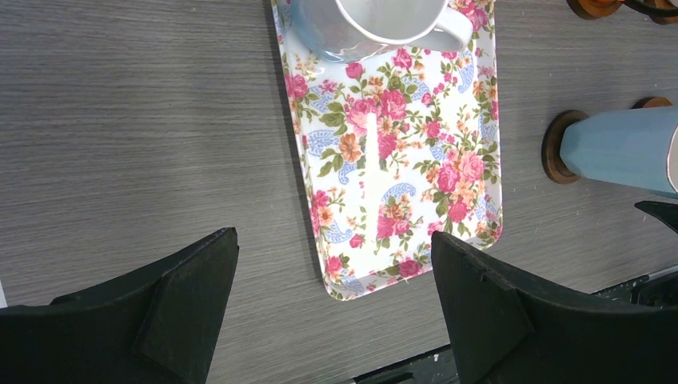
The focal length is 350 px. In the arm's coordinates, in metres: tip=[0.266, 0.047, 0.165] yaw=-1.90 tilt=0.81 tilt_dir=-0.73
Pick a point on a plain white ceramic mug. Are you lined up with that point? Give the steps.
Plain white ceramic mug: pixel (352, 30)
Spot straight below the gripper: (267, 190)
Gap right in the picture ≈ 0.038 m
Gap up in the picture ≈ 0.107 m
Picture right, in the arm's axes = (cos(yaw), sin(yaw)) = (cos(-1.90), sin(-1.90)) = (-0.323, -0.946)
Picture up, in the arm's axes = (-sin(yaw), cos(yaw)) = (0.946, -0.323)
Move = gap right × picture right + gap up × picture up = 0.038 × (-0.323, -0.946) + 0.107 × (0.946, -0.323) = (0.089, -0.071) m
Goal = tip + move = (0.266, 0.047) + (0.089, -0.071) = (0.355, -0.024) m
Length of the move = √(0.089² + (-0.071)²) = 0.114 m
Lined up (within 0.02 m)? 0.114 ≥ 0.02, so no
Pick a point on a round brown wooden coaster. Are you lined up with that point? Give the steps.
Round brown wooden coaster: pixel (559, 174)
Spot straight below the gripper: (267, 190)
Gap right in the picture ≈ 0.352 m
Gap up in the picture ≈ 0.002 m
Picture right, in the arm's axes = (cos(yaw), sin(yaw)) = (cos(-1.90), sin(-1.90)) = (-0.323, -0.946)
Picture up, in the arm's axes = (-sin(yaw), cos(yaw)) = (0.946, -0.323)
Move = gap right × picture right + gap up × picture up = 0.352 × (-0.323, -0.946) + 0.002 × (0.946, -0.323) = (-0.112, -0.334) m
Goal = tip + move = (0.266, 0.047) + (-0.112, -0.334) = (0.154, -0.287) m
Length of the move = √((-0.112)² + (-0.334)²) = 0.352 m
Lined up (within 0.02 m)? 0.352 ≥ 0.02, so no
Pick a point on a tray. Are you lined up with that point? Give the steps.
Tray: pixel (405, 194)
Spot straight below the gripper: (267, 190)
Gap right in the picture ≈ 0.136 m
Gap up in the picture ≈ -0.011 m
Picture right, in the arm's axes = (cos(yaw), sin(yaw)) = (cos(-1.90), sin(-1.90)) = (-0.323, -0.946)
Picture up, in the arm's axes = (-sin(yaw), cos(yaw)) = (0.946, -0.323)
Move = gap right × picture right + gap up × picture up = 0.136 × (-0.323, -0.946) + (-0.011) × (0.946, -0.323) = (-0.054, -0.125) m
Goal = tip + move = (0.266, 0.047) + (-0.054, -0.125) = (0.212, -0.078) m
Length of the move = √((-0.054)² + (-0.125)²) = 0.136 m
Lined up (within 0.02 m)? 0.136 ≥ 0.02, so no
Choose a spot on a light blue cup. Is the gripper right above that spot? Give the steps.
Light blue cup: pixel (617, 148)
Spot straight below the gripper: (267, 190)
Gap right in the picture ≈ 0.336 m
Gap up in the picture ≈ 0.033 m
Picture right, in the arm's axes = (cos(yaw), sin(yaw)) = (cos(-1.90), sin(-1.90)) = (-0.323, -0.946)
Picture up, in the arm's axes = (-sin(yaw), cos(yaw)) = (0.946, -0.323)
Move = gap right × picture right + gap up × picture up = 0.336 × (-0.323, -0.946) + 0.033 × (0.946, -0.323) = (-0.077, -0.329) m
Goal = tip + move = (0.266, 0.047) + (-0.077, -0.329) = (0.189, -0.282) m
Length of the move = √((-0.077)² + (-0.329)²) = 0.338 m
Lined up (within 0.02 m)? 0.338 ≥ 0.02, so no
